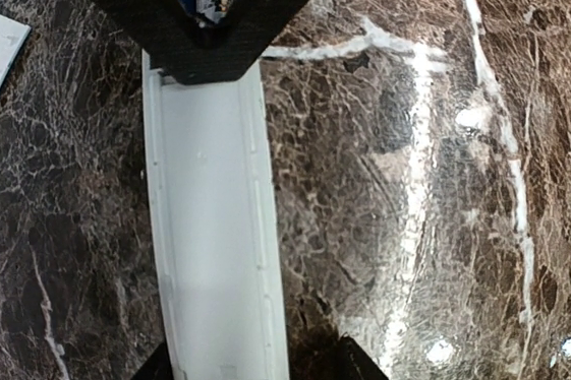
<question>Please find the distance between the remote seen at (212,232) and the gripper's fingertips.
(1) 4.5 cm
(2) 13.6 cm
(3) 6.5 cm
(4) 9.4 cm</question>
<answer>1</answer>
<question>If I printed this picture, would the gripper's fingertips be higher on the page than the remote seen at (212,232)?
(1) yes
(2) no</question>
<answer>2</answer>
